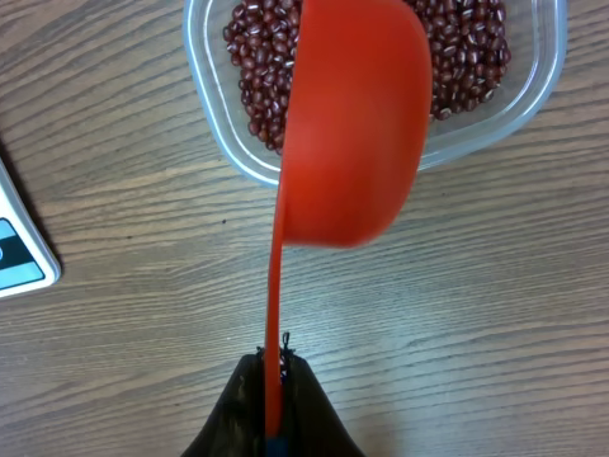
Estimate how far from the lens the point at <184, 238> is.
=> 301 millimetres
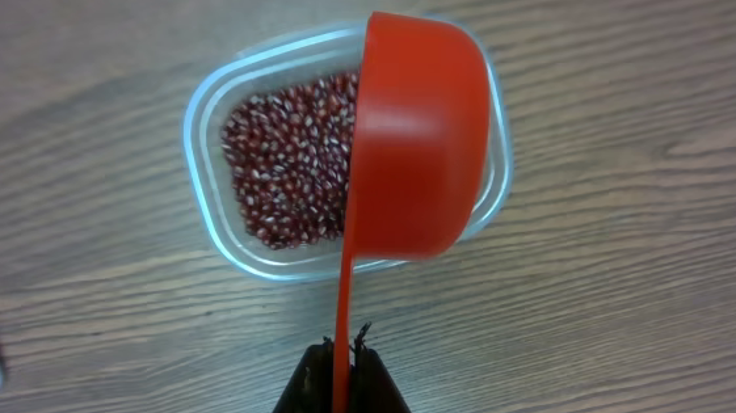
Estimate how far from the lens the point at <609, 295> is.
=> 309 millimetres
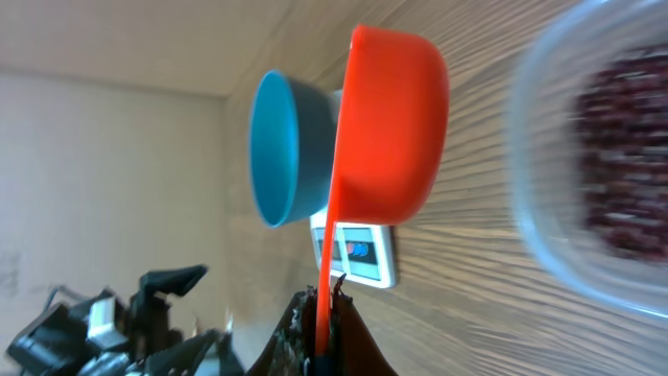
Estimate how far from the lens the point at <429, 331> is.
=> 301 millimetres
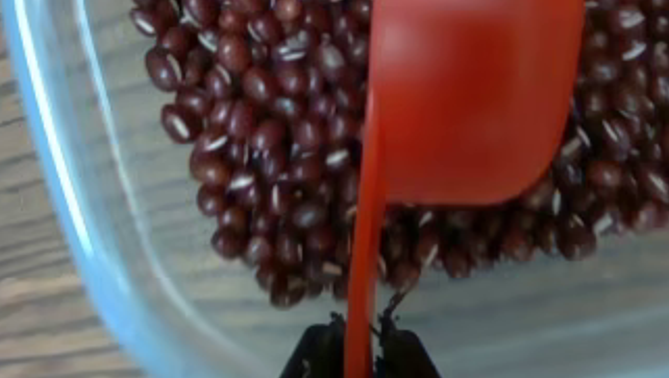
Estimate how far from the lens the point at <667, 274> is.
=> 178 millimetres
